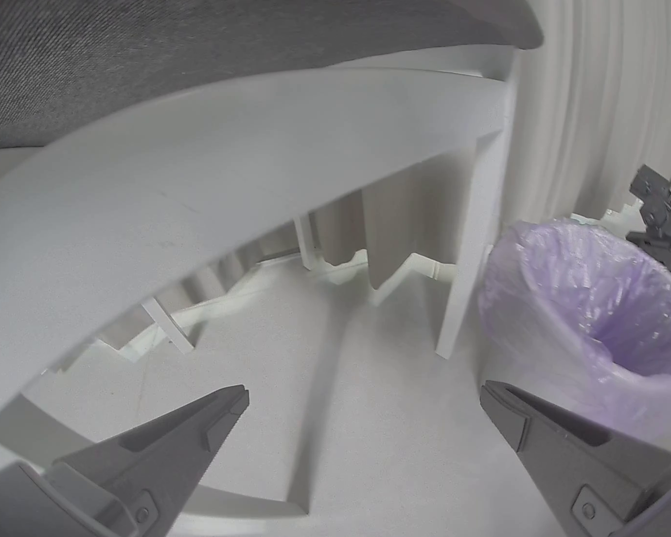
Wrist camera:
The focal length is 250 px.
Query: From the camera, how far is the spot at 348,465, in centimeters?
Result: 28.6
Query: What is the true 3D distance from the spot at 320,488 to the spot at 504,150, in centimeters?
Result: 43.6
Query: Which one is more in the foreground, the spot at 430,163 or the spot at 504,150?
Result: spot at 504,150
Query: How far does the spot at 343,284 lie from the point of view of this shot, in centimeters?
Result: 56.8
Query: Between the spot at 320,488 and the spot at 214,379, which is at greater depth?
Result: spot at 214,379
Query: Checking: how far is the spot at 378,237 from my camera right now, in centimeters?
Result: 43.8
Query: Estimate the distance that separates the spot at 214,379 and the spot at 348,465. (Unit: centimeters)
Result: 27.5
